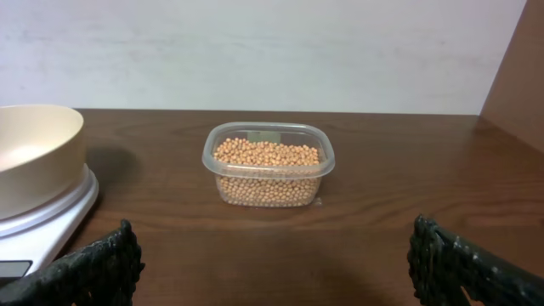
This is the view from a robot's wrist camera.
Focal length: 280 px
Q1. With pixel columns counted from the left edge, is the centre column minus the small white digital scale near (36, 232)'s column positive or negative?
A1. positive

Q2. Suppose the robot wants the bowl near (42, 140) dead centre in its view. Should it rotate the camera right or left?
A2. left

